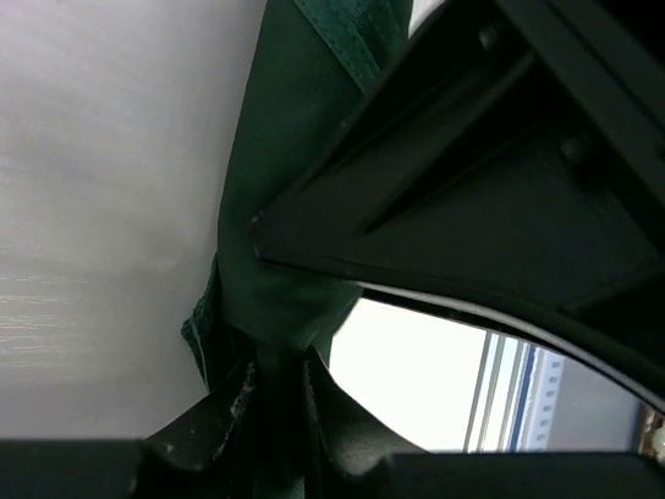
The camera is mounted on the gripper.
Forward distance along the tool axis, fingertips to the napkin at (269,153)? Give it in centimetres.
Roughly 3.4cm.

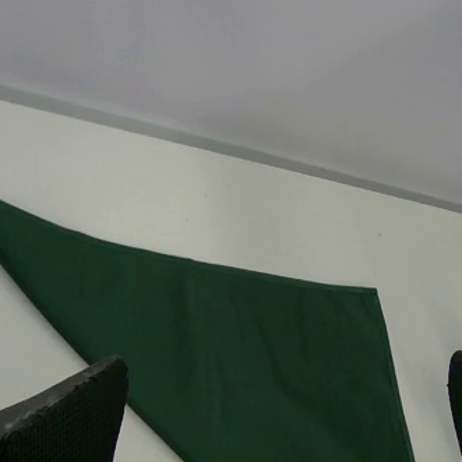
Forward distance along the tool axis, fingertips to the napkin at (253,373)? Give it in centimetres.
Roughly 20.3cm.

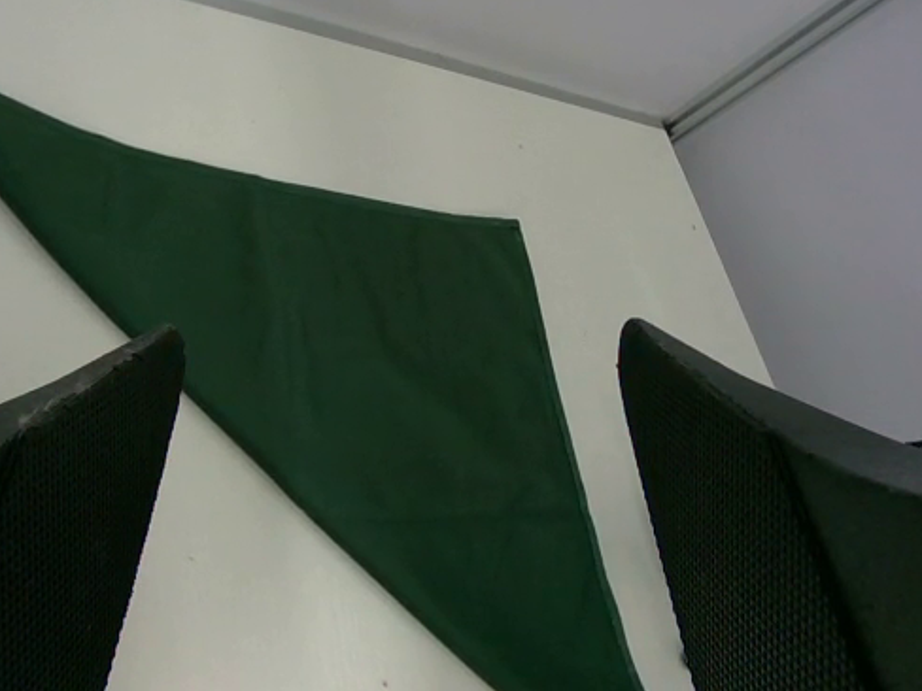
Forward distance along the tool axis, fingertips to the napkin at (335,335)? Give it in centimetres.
Roughly 19.7cm.

